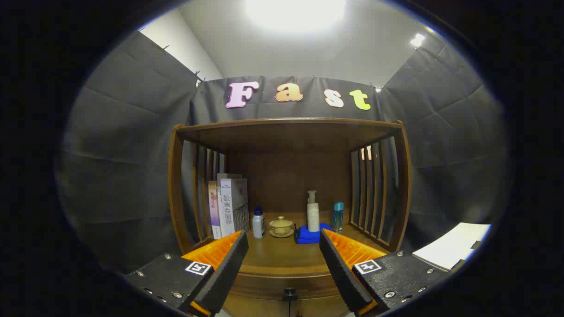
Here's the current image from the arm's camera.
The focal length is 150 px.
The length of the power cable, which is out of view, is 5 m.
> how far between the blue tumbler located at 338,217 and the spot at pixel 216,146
50.6 cm
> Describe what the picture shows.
A gripper with orange and black fingers faces a brown wooden cabinet holding books, bottles and a small pot, with colourful letters spelling "Fast" on a dark backdrop above it.
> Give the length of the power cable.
5 m
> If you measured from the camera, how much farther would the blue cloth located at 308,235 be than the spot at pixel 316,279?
22.4 cm
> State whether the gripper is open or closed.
The gripper is open.
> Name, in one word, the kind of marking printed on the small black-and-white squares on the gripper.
Fiducial
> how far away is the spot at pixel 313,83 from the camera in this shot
132.7 cm
